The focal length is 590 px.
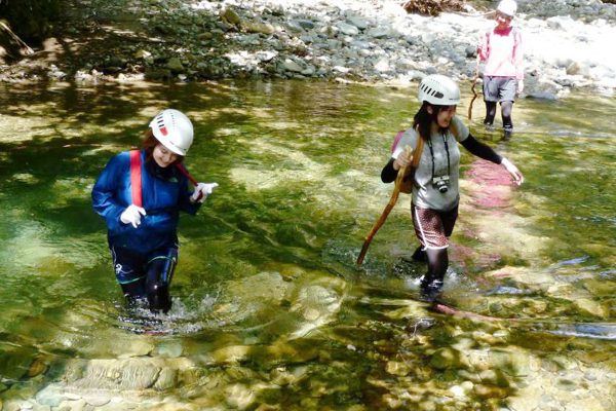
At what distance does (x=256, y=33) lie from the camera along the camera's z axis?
56.7 feet

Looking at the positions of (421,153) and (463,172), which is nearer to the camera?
(421,153)

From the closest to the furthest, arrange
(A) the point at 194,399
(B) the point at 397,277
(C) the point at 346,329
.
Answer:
1. (A) the point at 194,399
2. (C) the point at 346,329
3. (B) the point at 397,277

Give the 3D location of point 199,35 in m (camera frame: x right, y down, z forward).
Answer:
(-3.02, -4.74, 16.34)

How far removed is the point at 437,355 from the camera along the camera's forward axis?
162 inches

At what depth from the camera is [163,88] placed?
41.6 ft

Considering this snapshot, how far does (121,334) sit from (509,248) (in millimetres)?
3920

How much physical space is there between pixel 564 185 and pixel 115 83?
372 inches

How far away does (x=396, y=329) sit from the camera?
175 inches

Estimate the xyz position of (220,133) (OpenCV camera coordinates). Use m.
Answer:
(-1.47, -1.21, 9.79)

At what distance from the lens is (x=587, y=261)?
18.6 ft

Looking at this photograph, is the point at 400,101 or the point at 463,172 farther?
the point at 400,101

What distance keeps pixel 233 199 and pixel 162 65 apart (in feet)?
26.5

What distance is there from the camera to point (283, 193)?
743 cm

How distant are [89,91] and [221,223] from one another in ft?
22.8

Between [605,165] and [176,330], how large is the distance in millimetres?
7290

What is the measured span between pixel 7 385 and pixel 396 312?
281 cm

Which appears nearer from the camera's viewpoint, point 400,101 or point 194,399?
point 194,399

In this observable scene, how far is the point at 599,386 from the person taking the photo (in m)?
3.71

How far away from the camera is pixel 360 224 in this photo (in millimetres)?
6664

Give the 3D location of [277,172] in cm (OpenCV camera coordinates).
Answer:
(-42, -47, 816)

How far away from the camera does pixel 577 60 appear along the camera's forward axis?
18.3 m

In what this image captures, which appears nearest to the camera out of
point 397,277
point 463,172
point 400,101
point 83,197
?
point 397,277
